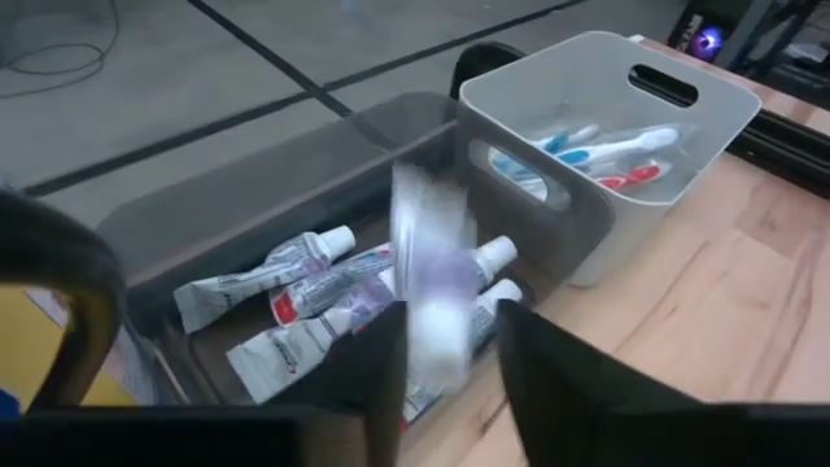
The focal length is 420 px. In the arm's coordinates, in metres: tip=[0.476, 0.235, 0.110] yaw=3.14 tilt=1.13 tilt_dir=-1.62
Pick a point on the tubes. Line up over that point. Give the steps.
Tubes: at (305, 292)
Where the gripper would land: (443, 361)
Offset right in the image ≈ -0.061 m
Offset up in the image ≈ 0.068 m
Image right, in the arm's axes = (cos(yaw), sin(yaw)) = (cos(3.14), sin(3.14)) = (-1.000, 0.002)
Image up, in the arm's axes = (-sin(yaw), cos(yaw)) = (-0.002, -1.000)
Move = offset right × image right + offset up × image up = -0.061 × (-1.000, 0.002) + 0.068 × (-0.002, -1.000) = (0.061, -0.068) m
Target = tip + move = (0.476, 0.235) + (0.061, -0.068) = (0.537, 0.167) m
Length of the move = √(0.061² + (-0.068)²) = 0.091 m
Already lined up (within 0.02 m)? 0.091 ≥ 0.02, so no
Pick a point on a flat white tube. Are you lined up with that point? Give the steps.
Flat white tube: at (432, 280)
Where the gripper would land: (443, 361)
Offset right in the image ≈ -0.004 m
Offset up in the image ≈ 0.028 m
Image right, in the arm's axes = (cos(yaw), sin(yaw)) = (cos(3.14), sin(3.14)) = (-1.000, 0.002)
Image up, in the arm's axes = (-sin(yaw), cos(yaw)) = (-0.002, -1.000)
Move = offset right × image right + offset up × image up = -0.004 × (-1.000, 0.002) + 0.028 × (-0.002, -1.000) = (0.004, -0.028) m
Target = tip + move = (0.476, 0.235) + (0.004, -0.028) = (0.480, 0.207) m
Length of the move = √(0.004² + (-0.028)²) = 0.028 m
Lined up (within 0.02 m)? 0.028 ≥ 0.02, so no
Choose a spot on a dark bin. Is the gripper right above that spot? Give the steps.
Dark bin: at (247, 206)
Where the gripper would land: (443, 361)
Offset right in the image ≈ -0.102 m
Offset up in the image ≈ 0.118 m
Image right, in the arm's axes = (cos(yaw), sin(yaw)) = (cos(3.14), sin(3.14)) = (-1.000, 0.002)
Image up, in the arm's axes = (-sin(yaw), cos(yaw)) = (-0.002, -1.000)
Move = offset right × image right + offset up × image up = -0.102 × (-1.000, 0.002) + 0.118 × (-0.002, -1.000) = (0.102, -0.118) m
Target = tip + move = (0.476, 0.235) + (0.102, -0.118) = (0.578, 0.117) m
Length of the move = √(0.102² + (-0.118)²) = 0.156 m
Lined up (within 0.02 m)? 0.156 ≥ 0.02, so no
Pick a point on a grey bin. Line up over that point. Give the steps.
Grey bin: at (707, 130)
Where the gripper would land: (443, 361)
Offset right in the image ≈ 0.207 m
Offset up in the image ≈ 0.208 m
Image right, in the arm's axes = (cos(yaw), sin(yaw)) = (cos(3.14), sin(3.14)) = (-1.000, 0.002)
Image up, in the arm's axes = (-sin(yaw), cos(yaw)) = (-0.002, -1.000)
Move = offset right × image right + offset up × image up = 0.207 × (-1.000, 0.002) + 0.208 × (-0.002, -1.000) = (-0.207, -0.208) m
Target = tip + move = (0.476, 0.235) + (-0.207, -0.208) = (0.269, 0.027) m
Length of the move = √((-0.207)² + (-0.208)²) = 0.293 m
Already lined up (within 0.02 m)? 0.293 ≥ 0.02, so no
